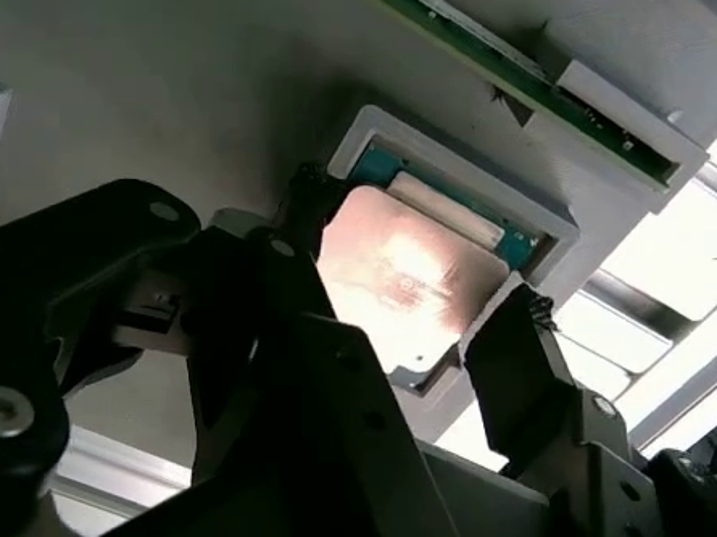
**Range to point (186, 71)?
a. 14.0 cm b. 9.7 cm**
a

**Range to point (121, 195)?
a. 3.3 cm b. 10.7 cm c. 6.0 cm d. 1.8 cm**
b

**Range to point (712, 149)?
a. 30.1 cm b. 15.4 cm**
b

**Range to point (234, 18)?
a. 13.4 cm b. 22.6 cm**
a

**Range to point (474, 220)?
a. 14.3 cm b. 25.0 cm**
a

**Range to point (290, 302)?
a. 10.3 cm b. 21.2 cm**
a

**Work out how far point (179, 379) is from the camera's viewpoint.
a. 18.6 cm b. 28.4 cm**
a

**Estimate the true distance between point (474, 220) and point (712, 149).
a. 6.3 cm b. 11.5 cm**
a

